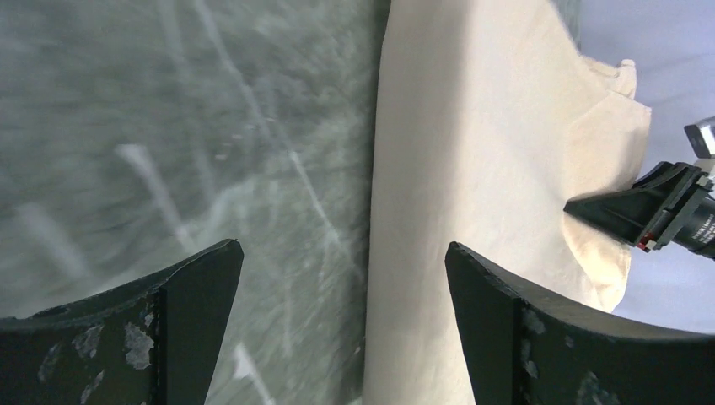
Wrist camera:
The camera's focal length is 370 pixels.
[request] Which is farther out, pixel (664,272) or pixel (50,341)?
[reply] Pixel (664,272)
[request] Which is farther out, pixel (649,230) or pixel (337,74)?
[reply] Pixel (649,230)
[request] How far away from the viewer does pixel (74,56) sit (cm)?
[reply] Around 12.8 cm
